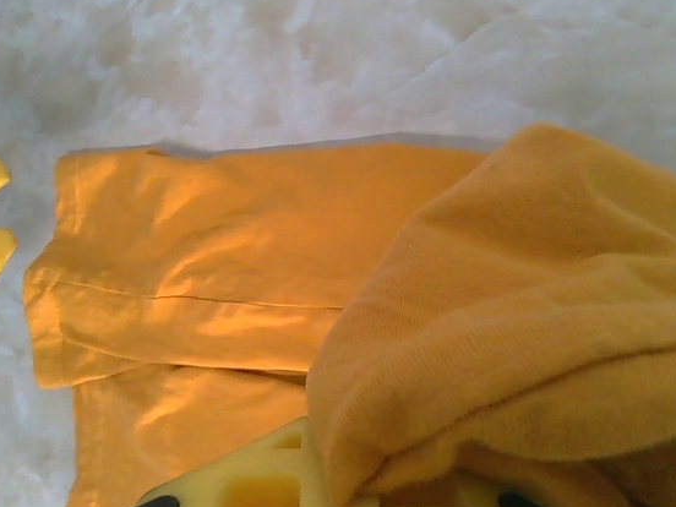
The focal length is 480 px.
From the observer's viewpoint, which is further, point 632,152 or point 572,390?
point 632,152

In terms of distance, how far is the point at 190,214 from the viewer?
31.1cm

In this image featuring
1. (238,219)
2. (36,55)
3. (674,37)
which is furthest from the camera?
(36,55)

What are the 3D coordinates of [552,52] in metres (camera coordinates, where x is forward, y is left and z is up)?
(0.253, -0.112, 0.105)

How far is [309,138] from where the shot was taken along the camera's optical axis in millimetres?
298

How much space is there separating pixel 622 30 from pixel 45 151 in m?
0.401

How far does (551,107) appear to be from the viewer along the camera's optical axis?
25.1 centimetres

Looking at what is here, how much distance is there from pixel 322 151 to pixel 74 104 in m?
0.221

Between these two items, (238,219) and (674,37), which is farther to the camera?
(238,219)

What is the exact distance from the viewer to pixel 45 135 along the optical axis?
38.0 centimetres

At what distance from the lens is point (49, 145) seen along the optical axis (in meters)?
0.378

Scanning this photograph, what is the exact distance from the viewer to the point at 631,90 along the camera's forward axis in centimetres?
23.9

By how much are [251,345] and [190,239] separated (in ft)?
0.267

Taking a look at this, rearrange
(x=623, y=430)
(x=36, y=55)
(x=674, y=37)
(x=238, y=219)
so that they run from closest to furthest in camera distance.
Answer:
(x=623, y=430), (x=674, y=37), (x=238, y=219), (x=36, y=55)

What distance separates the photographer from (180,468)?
29.6 centimetres

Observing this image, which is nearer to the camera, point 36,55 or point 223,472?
point 223,472

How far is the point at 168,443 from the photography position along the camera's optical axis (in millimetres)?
301

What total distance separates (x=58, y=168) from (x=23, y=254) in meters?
0.078

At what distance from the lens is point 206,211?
307 mm

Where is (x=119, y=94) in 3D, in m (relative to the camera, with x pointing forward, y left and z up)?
(0.356, 0.163, 0.118)

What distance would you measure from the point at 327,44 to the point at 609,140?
0.554ft

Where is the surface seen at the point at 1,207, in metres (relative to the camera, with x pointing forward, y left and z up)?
(0.393, 0.281, 0.038)

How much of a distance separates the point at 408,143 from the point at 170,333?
0.188m
